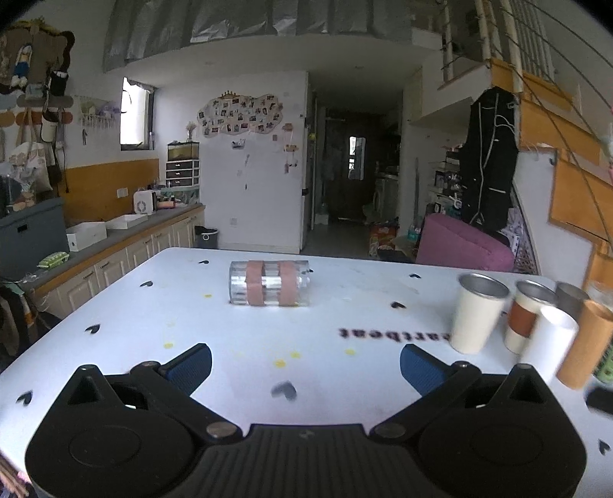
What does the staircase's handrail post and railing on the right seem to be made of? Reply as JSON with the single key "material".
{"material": "metal"}
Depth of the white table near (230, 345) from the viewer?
The camera is 36.7 centimeters from the white table near (230, 345).
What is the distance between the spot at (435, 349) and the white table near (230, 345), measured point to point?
Around 28.4 centimeters.
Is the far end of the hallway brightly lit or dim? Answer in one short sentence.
The far end of the hallway is dim.
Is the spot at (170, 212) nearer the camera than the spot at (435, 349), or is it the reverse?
The spot at (435, 349).
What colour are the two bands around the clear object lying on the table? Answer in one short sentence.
The two bands are a pinkish brown.
